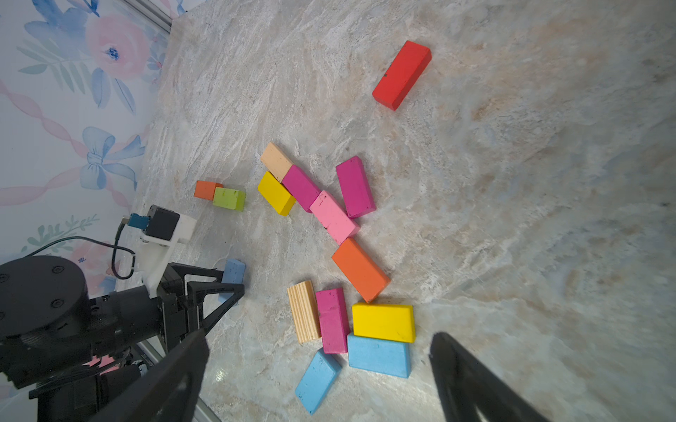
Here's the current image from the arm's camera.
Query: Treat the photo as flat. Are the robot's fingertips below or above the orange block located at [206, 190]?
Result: below
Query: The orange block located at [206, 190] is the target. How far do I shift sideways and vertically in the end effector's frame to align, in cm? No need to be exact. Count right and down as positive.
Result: [-21, 7]
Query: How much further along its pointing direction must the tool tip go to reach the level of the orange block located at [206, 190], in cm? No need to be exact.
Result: 32
